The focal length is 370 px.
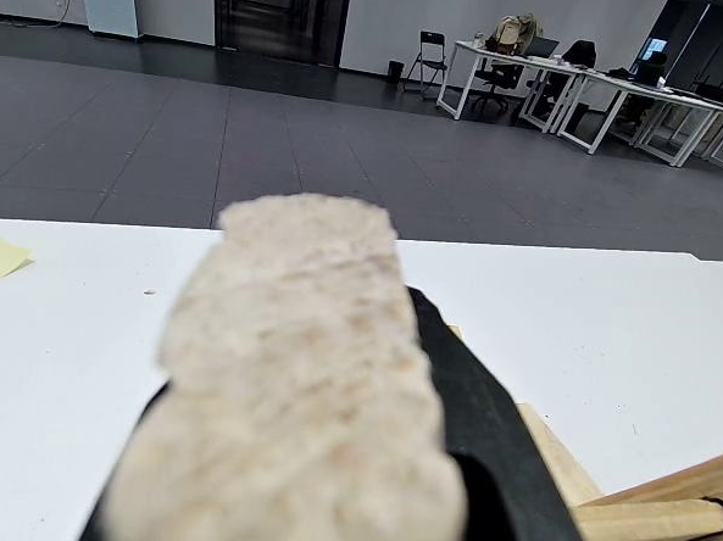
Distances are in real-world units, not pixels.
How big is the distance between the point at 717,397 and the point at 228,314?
481 millimetres

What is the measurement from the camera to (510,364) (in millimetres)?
339

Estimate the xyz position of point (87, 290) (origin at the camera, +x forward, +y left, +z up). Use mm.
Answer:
(305, 231, -17)

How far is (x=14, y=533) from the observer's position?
178 mm

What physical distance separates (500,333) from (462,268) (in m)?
0.10

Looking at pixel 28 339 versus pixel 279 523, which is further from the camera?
pixel 28 339

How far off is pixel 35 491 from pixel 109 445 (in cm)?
4.0

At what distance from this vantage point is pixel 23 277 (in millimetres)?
302

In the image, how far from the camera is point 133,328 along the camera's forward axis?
288 millimetres

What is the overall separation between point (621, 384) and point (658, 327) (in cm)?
13.1

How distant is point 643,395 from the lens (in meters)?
0.34

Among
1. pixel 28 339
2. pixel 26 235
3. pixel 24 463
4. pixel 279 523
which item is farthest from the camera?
pixel 26 235

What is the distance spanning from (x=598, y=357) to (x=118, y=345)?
42.7 cm

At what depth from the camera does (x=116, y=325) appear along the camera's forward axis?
0.936 ft

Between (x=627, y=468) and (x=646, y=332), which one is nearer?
(x=627, y=468)

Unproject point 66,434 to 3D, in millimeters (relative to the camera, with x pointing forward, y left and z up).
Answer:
(220, 182, -101)

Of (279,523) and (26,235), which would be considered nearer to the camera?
(279,523)

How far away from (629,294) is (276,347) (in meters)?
0.53

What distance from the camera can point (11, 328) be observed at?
0.27 meters

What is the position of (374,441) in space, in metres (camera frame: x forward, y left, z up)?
(0.052, -0.002, -0.024)

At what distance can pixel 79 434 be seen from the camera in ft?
0.73

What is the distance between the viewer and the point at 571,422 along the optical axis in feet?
1.00

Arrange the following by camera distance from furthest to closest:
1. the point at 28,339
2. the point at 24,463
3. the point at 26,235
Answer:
the point at 26,235 → the point at 28,339 → the point at 24,463
